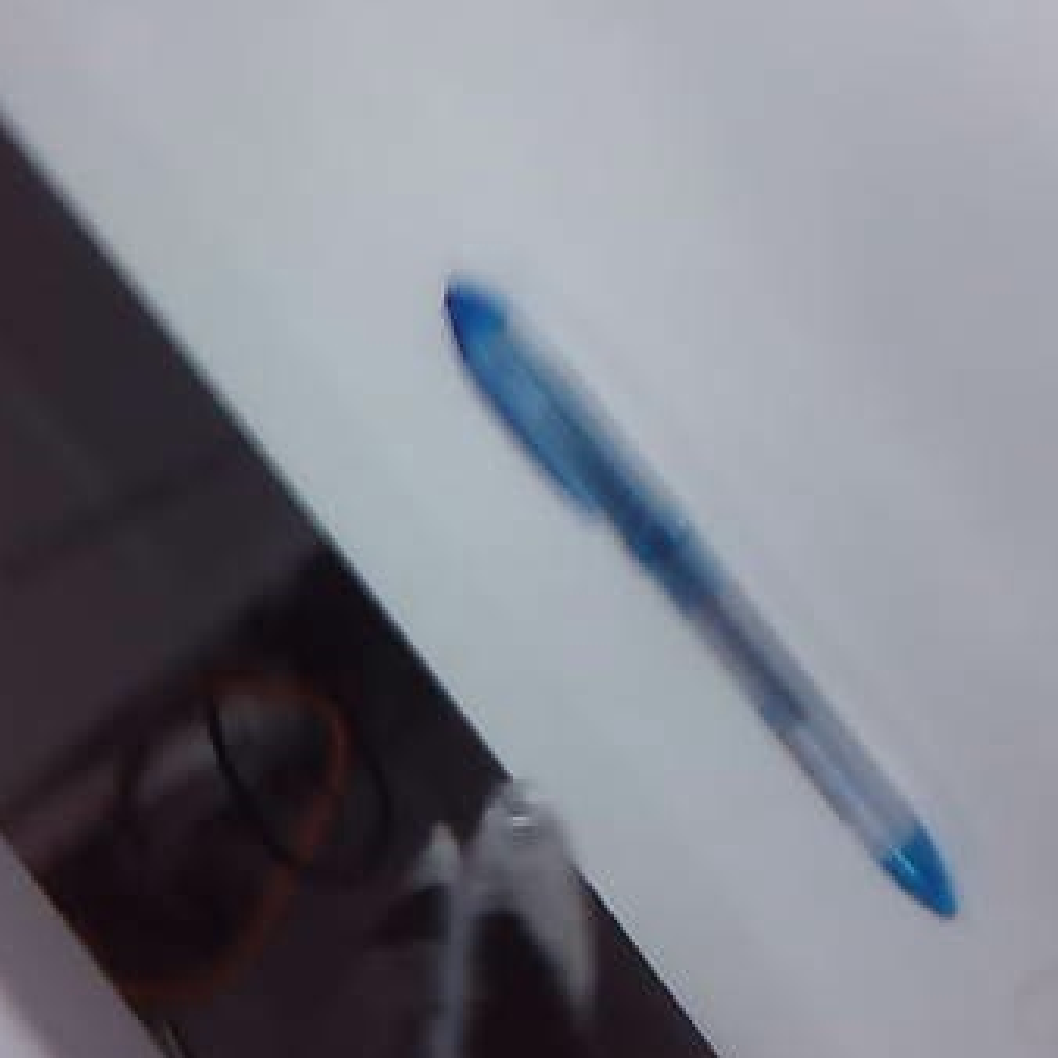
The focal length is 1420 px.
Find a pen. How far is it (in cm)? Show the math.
Position in the image: (690, 590)
Opposite edges: (446, 293), (959, 909)
Apparent size = sqrt((959 - 446)**2 + (909 - 293)**2) = 802 px
Real size ~ 15.7 cm
Depth = focal length * real size / apparent size = 1420 * 15.7 / 802 = 27.8 cm
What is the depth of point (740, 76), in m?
0.264
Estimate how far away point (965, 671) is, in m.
0.271
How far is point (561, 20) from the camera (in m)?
0.270
